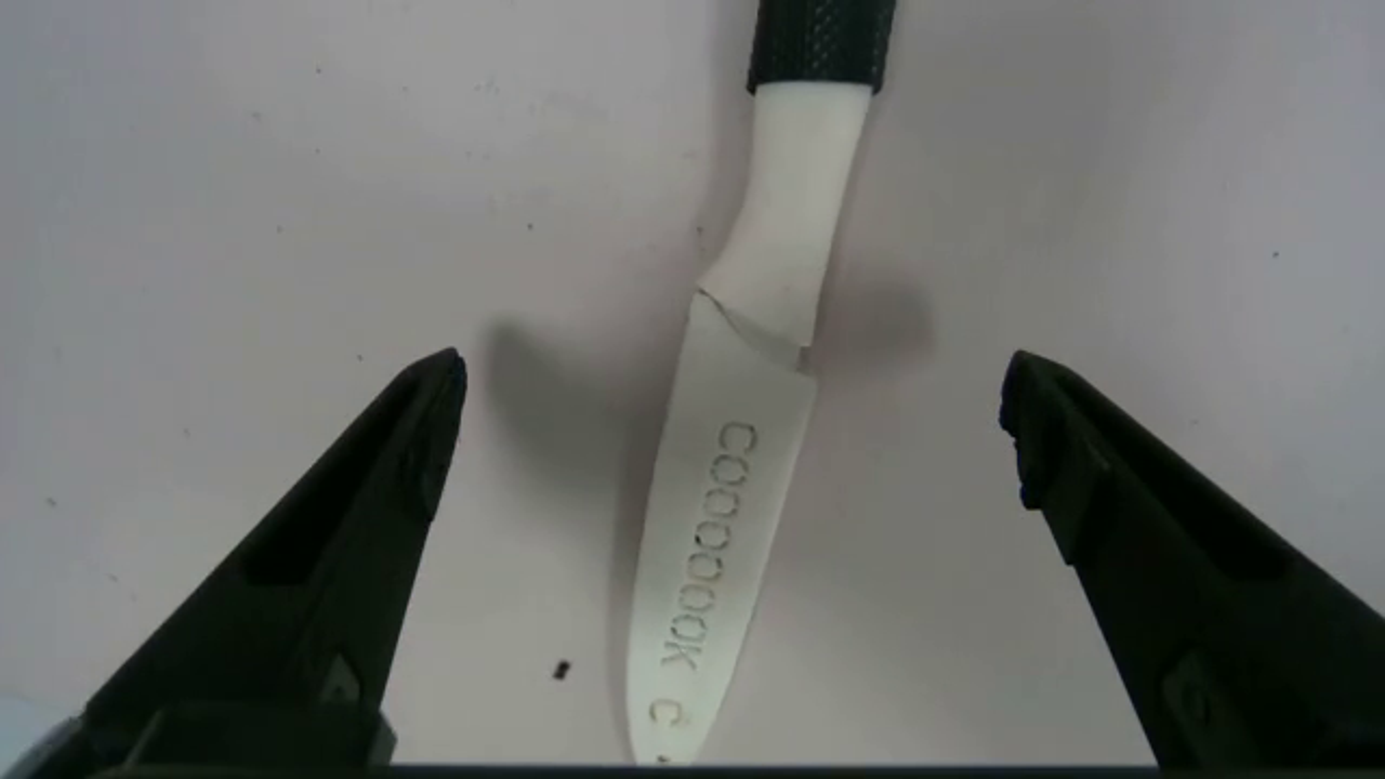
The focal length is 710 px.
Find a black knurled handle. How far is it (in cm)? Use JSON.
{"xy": [821, 44], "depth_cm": 11.7}
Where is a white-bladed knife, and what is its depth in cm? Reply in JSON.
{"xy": [736, 433], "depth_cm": 14.6}
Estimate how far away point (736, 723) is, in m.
0.172
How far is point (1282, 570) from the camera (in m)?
0.074
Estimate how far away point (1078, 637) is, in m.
0.167
